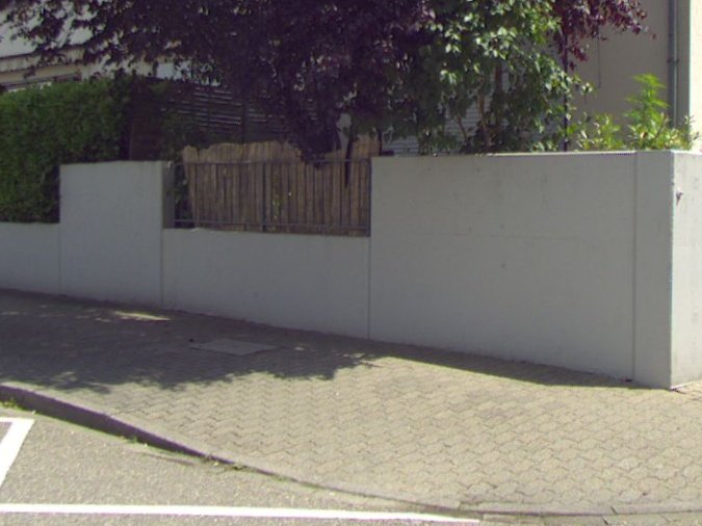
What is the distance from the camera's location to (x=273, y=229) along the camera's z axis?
34.2ft

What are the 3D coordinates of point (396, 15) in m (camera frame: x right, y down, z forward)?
(0.36, -1.89, 8.06)

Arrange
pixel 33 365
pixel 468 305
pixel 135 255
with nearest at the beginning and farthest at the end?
pixel 33 365, pixel 468 305, pixel 135 255

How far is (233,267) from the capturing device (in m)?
10.7

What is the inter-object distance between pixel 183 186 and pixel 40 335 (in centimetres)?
246

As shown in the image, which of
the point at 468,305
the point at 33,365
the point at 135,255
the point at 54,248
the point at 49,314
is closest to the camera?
the point at 33,365

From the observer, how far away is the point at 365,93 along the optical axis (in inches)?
334

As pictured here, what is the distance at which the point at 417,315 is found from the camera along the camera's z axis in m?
9.15

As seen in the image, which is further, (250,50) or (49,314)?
(49,314)

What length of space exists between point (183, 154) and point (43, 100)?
237 centimetres

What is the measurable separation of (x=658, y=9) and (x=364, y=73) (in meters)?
4.82

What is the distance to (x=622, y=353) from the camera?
788 cm

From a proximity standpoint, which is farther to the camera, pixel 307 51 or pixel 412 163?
pixel 412 163

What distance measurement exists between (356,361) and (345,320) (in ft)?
4.58

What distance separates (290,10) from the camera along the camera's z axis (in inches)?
313

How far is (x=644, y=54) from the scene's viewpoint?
11553 millimetres

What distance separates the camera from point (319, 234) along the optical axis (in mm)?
9884

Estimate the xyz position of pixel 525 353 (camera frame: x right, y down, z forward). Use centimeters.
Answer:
(142, 71, 845)

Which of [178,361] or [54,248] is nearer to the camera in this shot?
[178,361]

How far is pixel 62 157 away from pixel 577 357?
723 centimetres

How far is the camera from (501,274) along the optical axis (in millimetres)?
8586

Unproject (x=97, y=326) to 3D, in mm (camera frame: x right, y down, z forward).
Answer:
(-2452, 588, 10029)

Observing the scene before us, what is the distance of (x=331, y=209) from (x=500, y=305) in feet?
7.21
